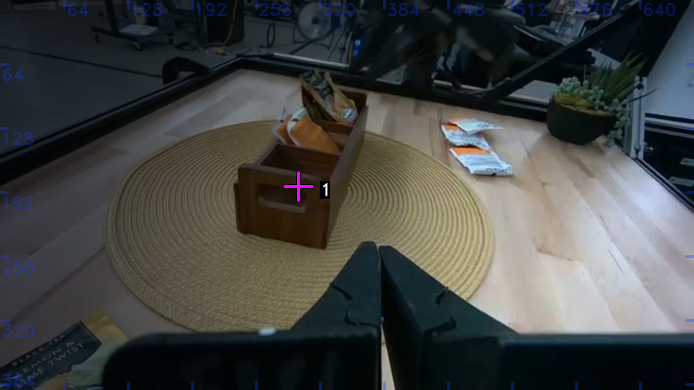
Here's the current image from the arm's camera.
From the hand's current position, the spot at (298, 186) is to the left.
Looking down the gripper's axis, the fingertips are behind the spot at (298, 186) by 16.1 centimeters.
